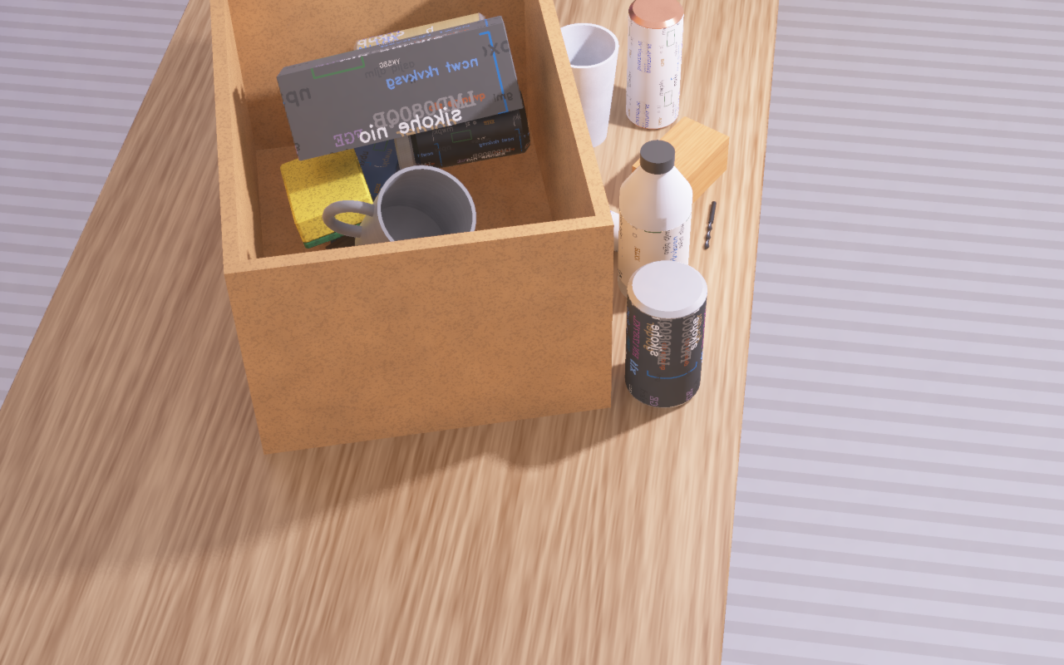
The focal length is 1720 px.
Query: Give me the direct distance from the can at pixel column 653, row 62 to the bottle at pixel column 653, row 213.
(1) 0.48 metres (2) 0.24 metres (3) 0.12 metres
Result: 2
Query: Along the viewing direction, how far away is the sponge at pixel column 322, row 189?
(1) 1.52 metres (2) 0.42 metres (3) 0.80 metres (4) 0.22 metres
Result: 1
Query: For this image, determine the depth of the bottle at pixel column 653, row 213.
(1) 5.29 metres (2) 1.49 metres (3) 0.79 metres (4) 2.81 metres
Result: 2
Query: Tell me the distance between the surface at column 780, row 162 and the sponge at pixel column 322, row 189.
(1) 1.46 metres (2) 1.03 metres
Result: 1
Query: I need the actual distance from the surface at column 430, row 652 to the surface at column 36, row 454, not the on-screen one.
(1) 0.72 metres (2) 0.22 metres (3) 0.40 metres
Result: 3
